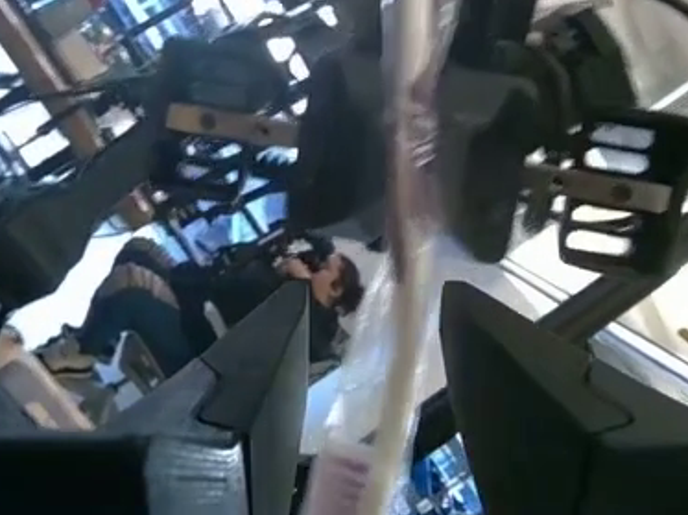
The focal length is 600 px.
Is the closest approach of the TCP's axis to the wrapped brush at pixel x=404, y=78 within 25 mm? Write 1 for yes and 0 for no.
0
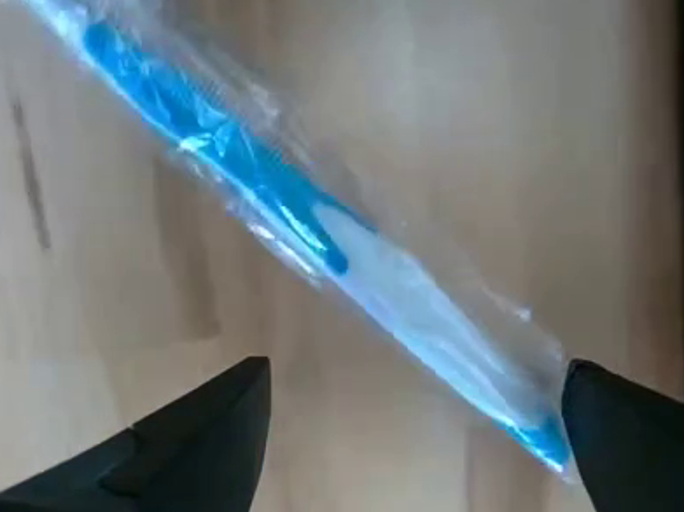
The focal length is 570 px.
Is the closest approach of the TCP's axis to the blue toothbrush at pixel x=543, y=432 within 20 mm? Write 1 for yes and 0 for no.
0
